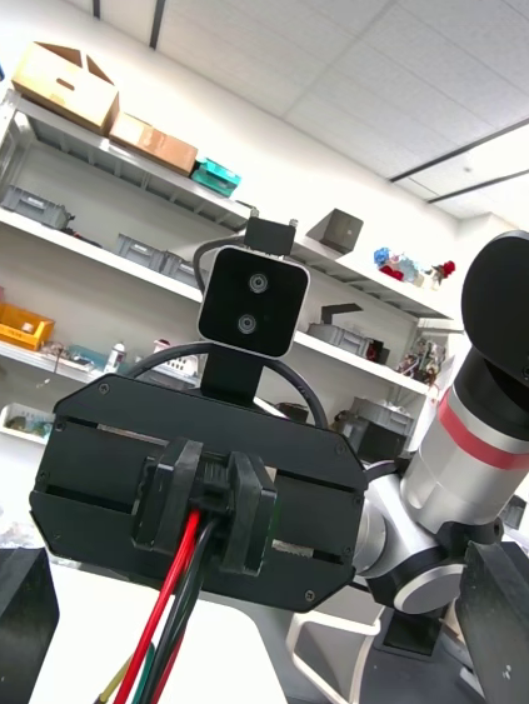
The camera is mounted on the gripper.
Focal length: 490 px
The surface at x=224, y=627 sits 34.3 in from the camera.
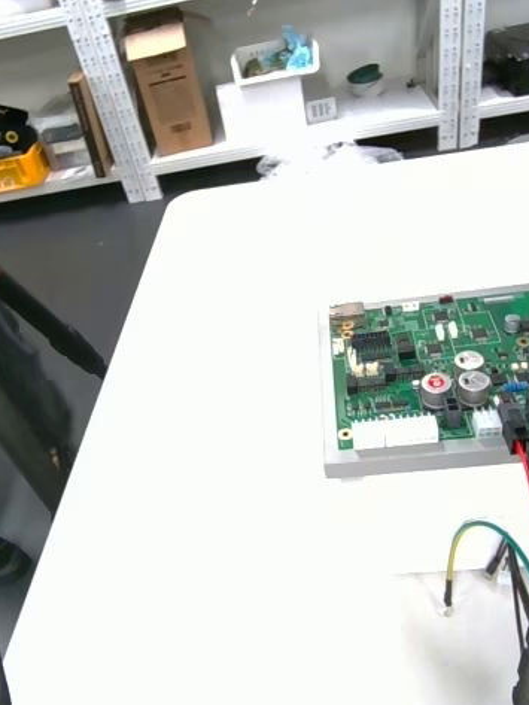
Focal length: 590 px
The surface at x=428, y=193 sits 35.6 in from the camera.
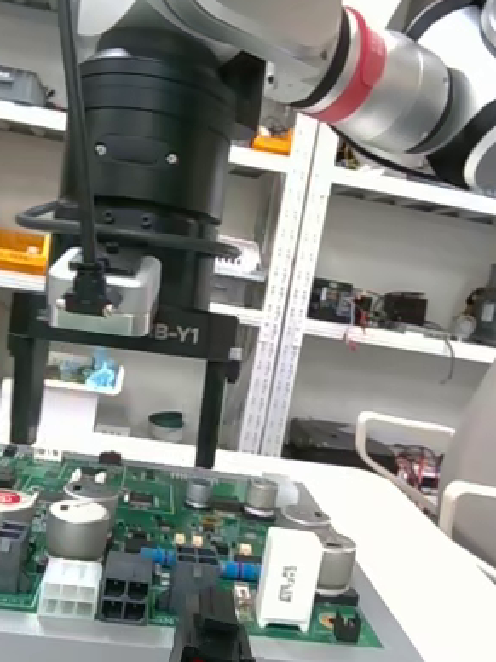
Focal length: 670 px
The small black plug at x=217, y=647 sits 4.4 in from the camera.
